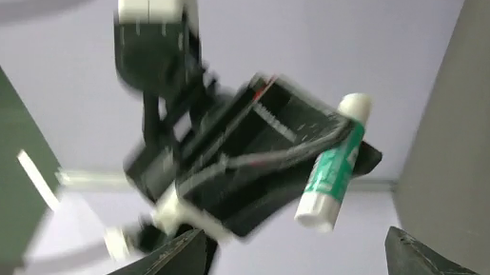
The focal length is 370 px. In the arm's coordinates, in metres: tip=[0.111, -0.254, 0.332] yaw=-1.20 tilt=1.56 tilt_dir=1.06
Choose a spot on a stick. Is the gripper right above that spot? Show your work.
Stick: pixel (333, 163)
Spot straight below the gripper: right of the picture
Gap right in the picture ~ -0.029 m
Gap up in the picture ~ 0.034 m
Picture right, in the arm's axes = (cos(yaw), sin(yaw)) = (cos(-1.20), sin(-1.20)) = (0.362, -0.932)
Picture up, in the arm's axes = (-sin(yaw), cos(yaw)) = (0.932, 0.362)
Move = gap right * picture right + gap up * picture up = -0.029 * (0.362, -0.932) + 0.034 * (0.932, 0.362) = (0.021, 0.039) m
Target = tip + move = (0.111, -0.254) + (0.021, 0.039) = (0.132, -0.215) m
Length of the move = sqrt(0.021**2 + 0.039**2) = 0.044 m
Lined up (within 0.02 m)? 0.044 >= 0.02, so no
